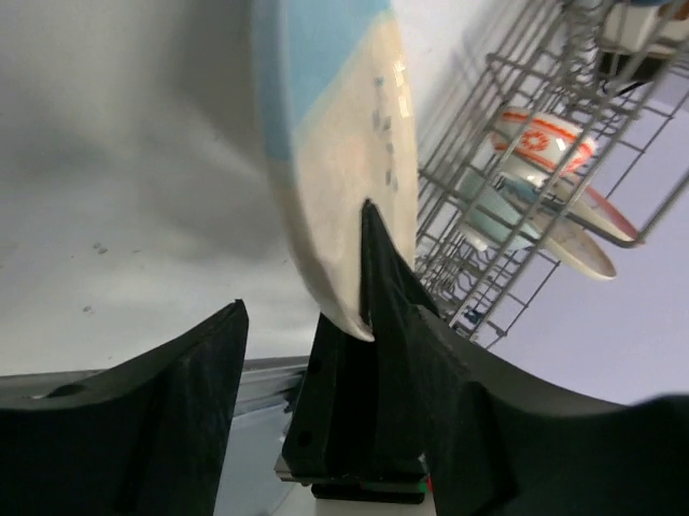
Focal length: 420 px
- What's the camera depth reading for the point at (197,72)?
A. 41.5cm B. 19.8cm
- B
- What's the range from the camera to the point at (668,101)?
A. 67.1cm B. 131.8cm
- A
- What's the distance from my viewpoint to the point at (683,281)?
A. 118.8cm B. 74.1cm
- B
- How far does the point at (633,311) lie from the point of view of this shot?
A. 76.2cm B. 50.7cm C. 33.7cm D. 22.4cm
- A
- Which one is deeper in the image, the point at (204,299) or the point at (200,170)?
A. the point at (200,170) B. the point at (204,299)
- B
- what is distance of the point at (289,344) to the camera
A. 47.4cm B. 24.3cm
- A
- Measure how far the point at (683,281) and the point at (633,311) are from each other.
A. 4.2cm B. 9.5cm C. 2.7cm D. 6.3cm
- B
